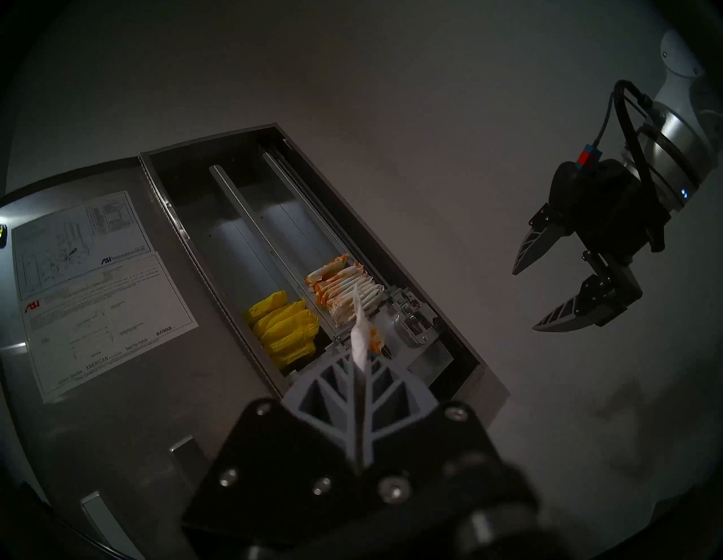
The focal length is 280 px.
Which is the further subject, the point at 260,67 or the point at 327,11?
the point at 260,67

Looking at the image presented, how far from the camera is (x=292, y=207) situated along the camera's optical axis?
610 millimetres

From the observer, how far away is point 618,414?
577 mm

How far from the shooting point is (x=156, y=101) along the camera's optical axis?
0.552 m

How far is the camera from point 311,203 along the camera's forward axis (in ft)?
1.757

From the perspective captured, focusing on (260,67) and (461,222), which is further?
(260,67)

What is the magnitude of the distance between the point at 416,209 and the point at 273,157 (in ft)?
1.179

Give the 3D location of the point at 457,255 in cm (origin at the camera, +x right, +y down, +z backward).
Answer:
(23.2, -6.0, -65.1)

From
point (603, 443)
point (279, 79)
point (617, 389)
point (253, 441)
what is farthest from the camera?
point (279, 79)

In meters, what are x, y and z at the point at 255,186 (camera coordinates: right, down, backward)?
(-0.242, -0.217, -0.610)

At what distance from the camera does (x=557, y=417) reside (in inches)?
20.34

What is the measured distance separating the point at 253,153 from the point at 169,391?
0.501 meters

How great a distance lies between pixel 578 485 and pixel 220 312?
758 mm

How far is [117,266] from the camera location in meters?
0.327

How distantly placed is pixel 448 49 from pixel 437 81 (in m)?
0.071

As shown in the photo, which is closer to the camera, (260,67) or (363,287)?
(363,287)

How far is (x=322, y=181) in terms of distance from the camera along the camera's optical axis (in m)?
0.538

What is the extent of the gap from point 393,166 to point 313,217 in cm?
33.2

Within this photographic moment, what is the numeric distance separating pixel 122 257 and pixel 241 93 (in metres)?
0.598

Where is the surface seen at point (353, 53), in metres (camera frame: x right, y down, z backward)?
(-0.019, -0.603, -0.653)

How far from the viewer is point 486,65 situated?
0.491 meters

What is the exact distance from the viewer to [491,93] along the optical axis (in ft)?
1.675

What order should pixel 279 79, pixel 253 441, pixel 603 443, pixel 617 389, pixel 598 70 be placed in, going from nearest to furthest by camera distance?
pixel 253 441 < pixel 598 70 < pixel 603 443 < pixel 617 389 < pixel 279 79
